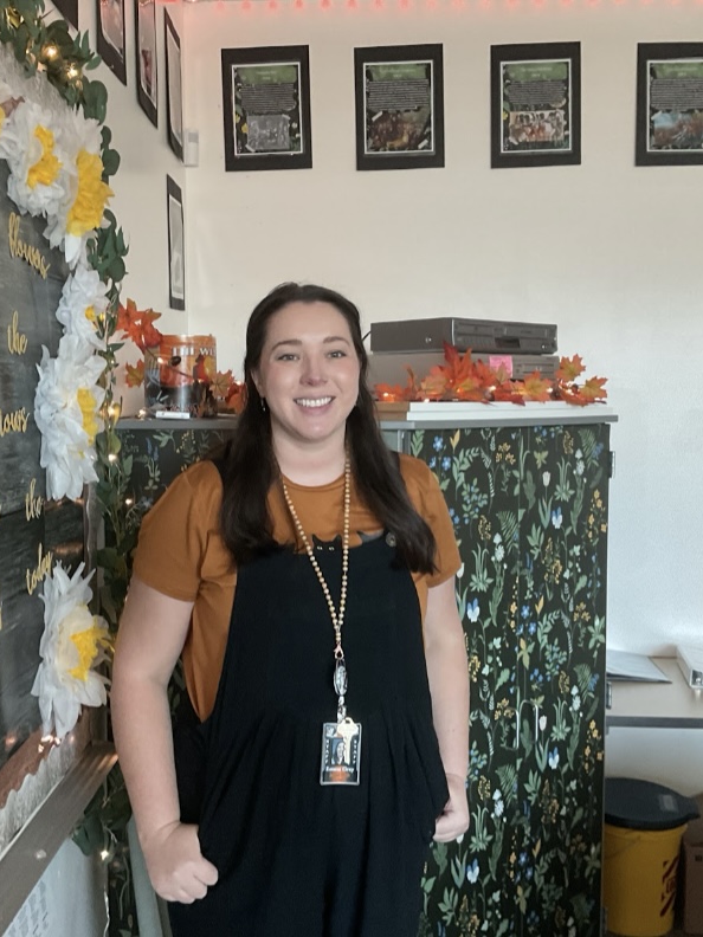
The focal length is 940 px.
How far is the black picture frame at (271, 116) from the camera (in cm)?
283.0
